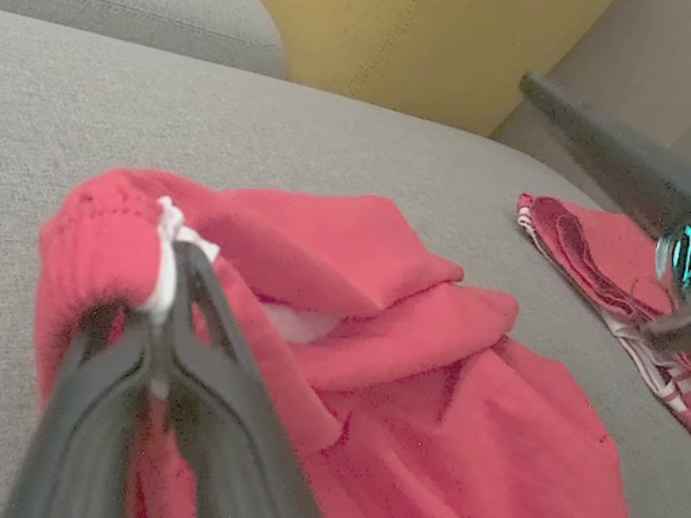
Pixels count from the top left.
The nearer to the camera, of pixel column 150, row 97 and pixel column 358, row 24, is pixel column 150, row 97.
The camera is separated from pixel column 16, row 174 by 24.3 centimeters.
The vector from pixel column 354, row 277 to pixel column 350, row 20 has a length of 56.9 centimeters.
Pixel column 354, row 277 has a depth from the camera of 24.6 centimeters.
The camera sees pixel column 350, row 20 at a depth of 74.6 centimeters.
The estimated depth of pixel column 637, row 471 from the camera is 38.9 centimeters.
